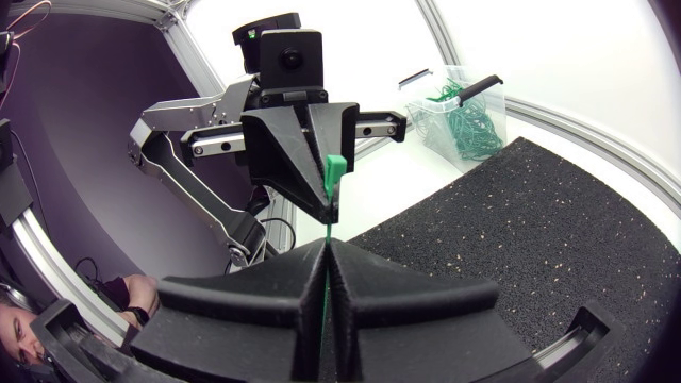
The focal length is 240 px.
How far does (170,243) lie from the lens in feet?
4.283

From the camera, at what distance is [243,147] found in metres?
0.156

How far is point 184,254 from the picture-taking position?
1.380 metres

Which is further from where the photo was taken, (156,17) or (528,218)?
(156,17)

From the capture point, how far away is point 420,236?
0.386m

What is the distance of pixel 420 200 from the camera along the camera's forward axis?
0.457 m

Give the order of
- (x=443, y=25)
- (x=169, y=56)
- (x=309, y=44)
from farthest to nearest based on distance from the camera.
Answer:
(x=169, y=56)
(x=443, y=25)
(x=309, y=44)

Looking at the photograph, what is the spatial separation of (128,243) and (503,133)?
1.678 metres

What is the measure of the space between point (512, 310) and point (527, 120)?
0.490 meters

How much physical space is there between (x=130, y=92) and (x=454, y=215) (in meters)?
2.115

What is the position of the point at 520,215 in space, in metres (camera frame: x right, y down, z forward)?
(0.299, 0.057, 0.292)

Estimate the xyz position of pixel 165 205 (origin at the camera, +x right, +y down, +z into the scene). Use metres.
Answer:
(-1.147, 0.184, 1.395)

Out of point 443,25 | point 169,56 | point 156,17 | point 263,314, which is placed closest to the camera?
point 263,314

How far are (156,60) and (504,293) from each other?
2.781 m

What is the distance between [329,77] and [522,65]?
0.573 metres

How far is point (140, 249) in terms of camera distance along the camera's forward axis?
1.048 meters

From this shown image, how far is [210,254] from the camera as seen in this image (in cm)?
163.1

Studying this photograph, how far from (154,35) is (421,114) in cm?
274.9

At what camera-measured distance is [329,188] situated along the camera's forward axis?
0.308ft

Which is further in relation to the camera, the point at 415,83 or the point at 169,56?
the point at 169,56

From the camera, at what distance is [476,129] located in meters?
0.412

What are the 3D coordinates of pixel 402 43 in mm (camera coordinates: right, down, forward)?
(237, -449, 681)

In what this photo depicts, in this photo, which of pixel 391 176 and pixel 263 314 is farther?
pixel 391 176
